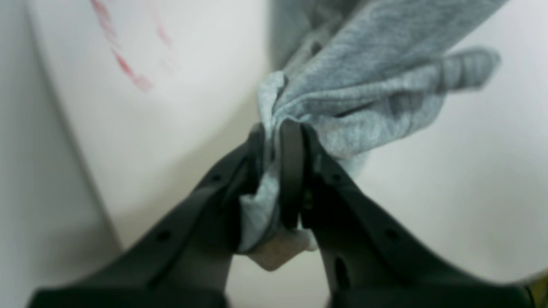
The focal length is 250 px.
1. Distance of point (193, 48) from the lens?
305mm.
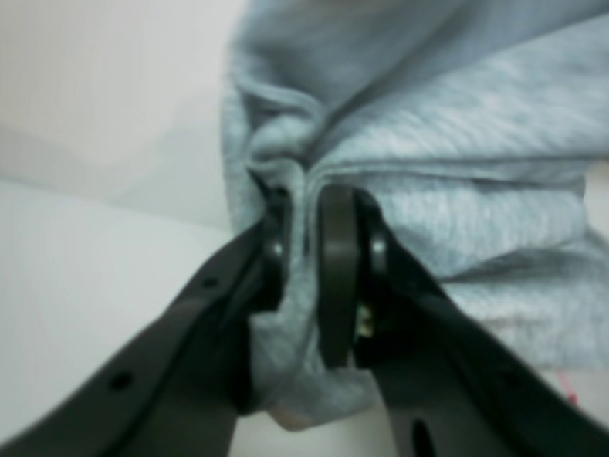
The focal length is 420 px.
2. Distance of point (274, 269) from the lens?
97mm.
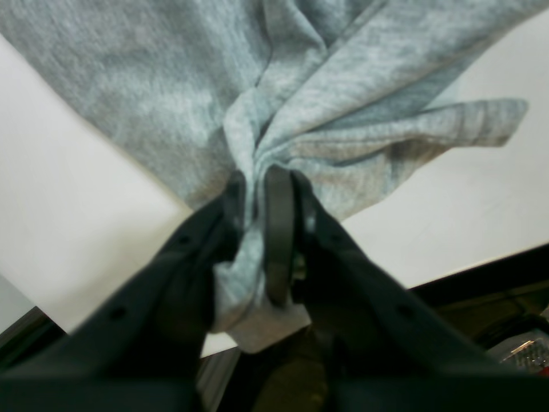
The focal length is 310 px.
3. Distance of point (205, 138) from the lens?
152mm.
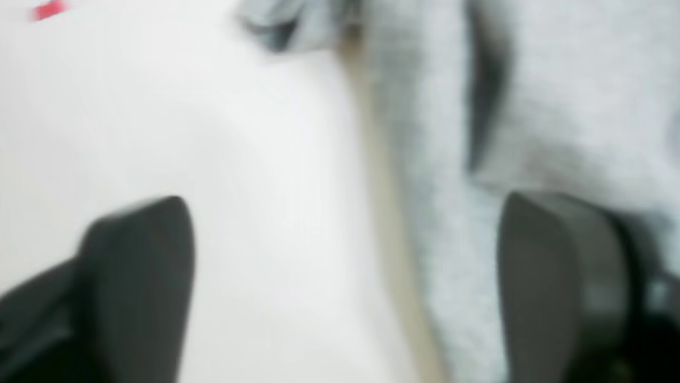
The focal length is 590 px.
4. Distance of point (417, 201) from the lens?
241mm.
